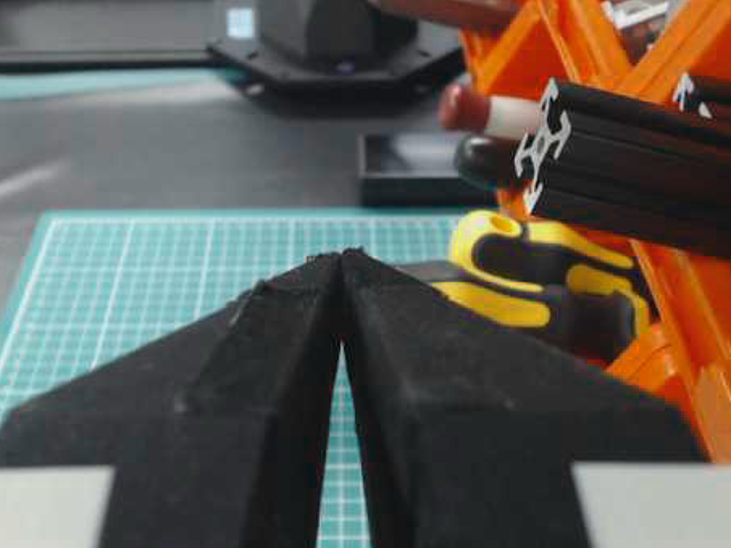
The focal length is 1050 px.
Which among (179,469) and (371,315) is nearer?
(179,469)

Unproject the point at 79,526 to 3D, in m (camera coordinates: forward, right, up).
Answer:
(0.069, -0.019, -0.017)

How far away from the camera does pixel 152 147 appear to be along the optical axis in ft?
2.240

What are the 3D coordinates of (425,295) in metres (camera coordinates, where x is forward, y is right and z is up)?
(0.126, 0.007, -0.003)

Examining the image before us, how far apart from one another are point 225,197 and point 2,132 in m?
0.175

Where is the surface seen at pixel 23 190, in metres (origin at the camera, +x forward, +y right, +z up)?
(0.645, -0.213, 0.052)

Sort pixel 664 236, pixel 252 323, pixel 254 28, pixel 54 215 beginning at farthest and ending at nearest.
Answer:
1. pixel 254 28
2. pixel 54 215
3. pixel 664 236
4. pixel 252 323

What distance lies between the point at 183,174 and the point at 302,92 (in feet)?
0.396

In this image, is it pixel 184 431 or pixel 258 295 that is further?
pixel 258 295

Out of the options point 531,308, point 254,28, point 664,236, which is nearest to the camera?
point 664,236

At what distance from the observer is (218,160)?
2.202 feet

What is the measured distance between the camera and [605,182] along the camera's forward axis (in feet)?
0.655

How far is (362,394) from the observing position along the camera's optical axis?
0.131 metres

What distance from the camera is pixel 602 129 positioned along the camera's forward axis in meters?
0.195

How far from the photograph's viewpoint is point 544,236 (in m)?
0.305

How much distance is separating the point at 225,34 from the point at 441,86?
0.534 ft

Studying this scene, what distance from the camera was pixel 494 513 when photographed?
0.244 feet

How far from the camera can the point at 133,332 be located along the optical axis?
54.8 cm

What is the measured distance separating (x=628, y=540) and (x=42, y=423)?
0.045 metres

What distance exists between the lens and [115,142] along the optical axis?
27.01 inches

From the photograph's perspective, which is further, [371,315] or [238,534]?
[371,315]

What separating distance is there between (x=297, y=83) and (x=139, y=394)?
0.632 meters
